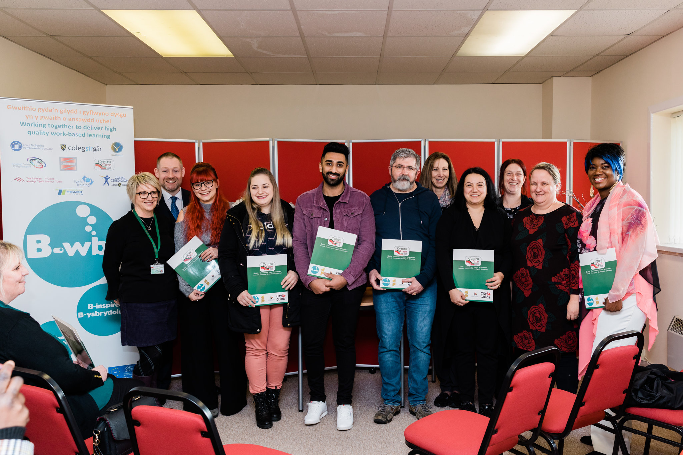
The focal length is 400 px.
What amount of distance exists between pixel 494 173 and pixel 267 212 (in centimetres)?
268

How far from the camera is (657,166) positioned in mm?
4293

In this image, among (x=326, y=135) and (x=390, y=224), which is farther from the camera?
(x=326, y=135)

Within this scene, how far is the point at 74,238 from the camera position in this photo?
334cm

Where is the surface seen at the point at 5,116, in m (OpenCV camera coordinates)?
(-2.65, -0.87, 3.17)

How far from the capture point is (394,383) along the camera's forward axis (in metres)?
2.93

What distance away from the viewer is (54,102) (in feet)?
10.8

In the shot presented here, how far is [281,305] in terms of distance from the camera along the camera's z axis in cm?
284

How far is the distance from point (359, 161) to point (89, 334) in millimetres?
2875

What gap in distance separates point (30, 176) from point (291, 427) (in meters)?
2.86

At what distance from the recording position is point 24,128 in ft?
10.6

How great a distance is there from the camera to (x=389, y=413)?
2873 millimetres

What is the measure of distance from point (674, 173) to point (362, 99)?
386 cm

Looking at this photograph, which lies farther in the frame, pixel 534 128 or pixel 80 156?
pixel 534 128

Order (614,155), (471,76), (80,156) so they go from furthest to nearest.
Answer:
(471,76) > (80,156) > (614,155)

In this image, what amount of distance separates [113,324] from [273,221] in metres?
1.80

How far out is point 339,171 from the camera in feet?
9.23

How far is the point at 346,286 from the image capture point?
2766mm

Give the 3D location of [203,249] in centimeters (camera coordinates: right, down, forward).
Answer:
(-100, 16, 291)

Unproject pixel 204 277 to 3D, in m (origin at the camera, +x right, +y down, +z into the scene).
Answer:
(-0.98, 0.36, 2.88)

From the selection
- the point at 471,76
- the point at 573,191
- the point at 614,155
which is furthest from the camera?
the point at 471,76

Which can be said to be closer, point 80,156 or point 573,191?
point 80,156

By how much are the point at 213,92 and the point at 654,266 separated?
5.58 m
